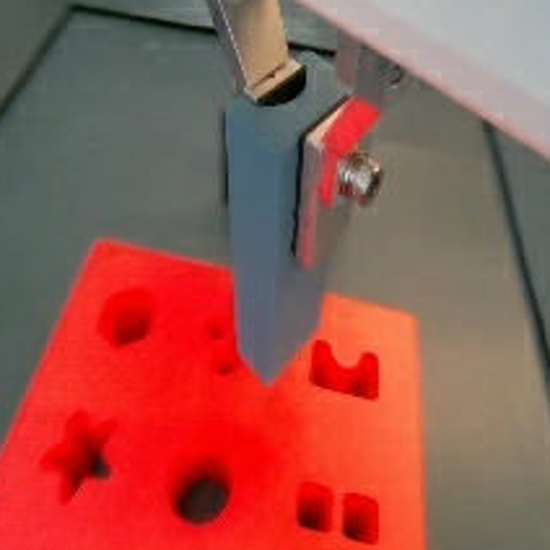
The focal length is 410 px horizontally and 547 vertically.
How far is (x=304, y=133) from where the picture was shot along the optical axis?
11.5cm

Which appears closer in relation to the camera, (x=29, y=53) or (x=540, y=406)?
(x=540, y=406)

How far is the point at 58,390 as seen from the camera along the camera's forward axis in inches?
9.01

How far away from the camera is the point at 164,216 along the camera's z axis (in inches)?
14.66

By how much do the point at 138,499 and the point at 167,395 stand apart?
4.6 cm

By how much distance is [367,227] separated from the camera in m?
0.389

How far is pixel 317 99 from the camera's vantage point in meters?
0.121

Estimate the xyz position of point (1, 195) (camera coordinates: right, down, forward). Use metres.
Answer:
(-0.250, -0.054, 0.366)

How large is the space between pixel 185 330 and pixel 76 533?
10.2 cm

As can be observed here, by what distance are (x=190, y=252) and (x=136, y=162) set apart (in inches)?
4.26

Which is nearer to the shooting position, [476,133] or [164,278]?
[164,278]

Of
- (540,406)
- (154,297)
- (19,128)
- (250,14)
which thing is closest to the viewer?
(250,14)

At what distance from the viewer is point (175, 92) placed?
0.469 metres

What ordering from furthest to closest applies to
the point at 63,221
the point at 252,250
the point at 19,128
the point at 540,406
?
the point at 19,128 → the point at 63,221 → the point at 540,406 → the point at 252,250

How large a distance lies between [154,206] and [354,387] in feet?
0.731

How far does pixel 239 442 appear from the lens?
225 mm

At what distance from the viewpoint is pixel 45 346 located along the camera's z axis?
29.7cm

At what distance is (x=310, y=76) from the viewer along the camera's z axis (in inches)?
4.99

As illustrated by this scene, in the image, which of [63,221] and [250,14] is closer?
[250,14]

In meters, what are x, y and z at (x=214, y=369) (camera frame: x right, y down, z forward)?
(-0.037, 0.043, 0.246)

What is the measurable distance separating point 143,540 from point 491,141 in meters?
0.473

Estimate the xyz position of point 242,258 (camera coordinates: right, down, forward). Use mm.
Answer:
(-12, -5, 149)

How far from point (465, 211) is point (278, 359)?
1.013 feet
